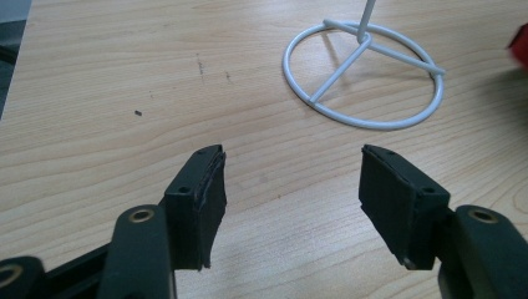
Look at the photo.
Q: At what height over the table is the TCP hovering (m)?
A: about 0.06 metres
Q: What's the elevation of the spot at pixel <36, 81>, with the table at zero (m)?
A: about 0.00 metres
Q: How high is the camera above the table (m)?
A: about 0.15 metres
